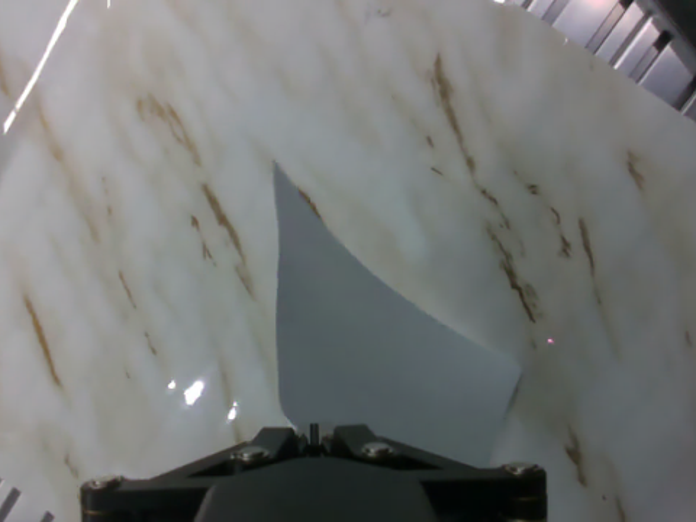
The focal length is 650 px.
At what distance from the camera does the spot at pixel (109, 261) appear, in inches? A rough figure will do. The depth is 23 inches.
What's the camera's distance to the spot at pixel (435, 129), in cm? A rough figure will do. Looks like 53 centimeters.
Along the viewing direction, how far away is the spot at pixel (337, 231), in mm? The spot at pixel (337, 231) sits about 549 millimeters away.
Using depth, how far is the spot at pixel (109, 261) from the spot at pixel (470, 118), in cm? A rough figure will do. Just about 33 centimeters.
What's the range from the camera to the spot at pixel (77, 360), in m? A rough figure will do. 0.59 meters.
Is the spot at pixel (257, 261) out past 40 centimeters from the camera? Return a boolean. True
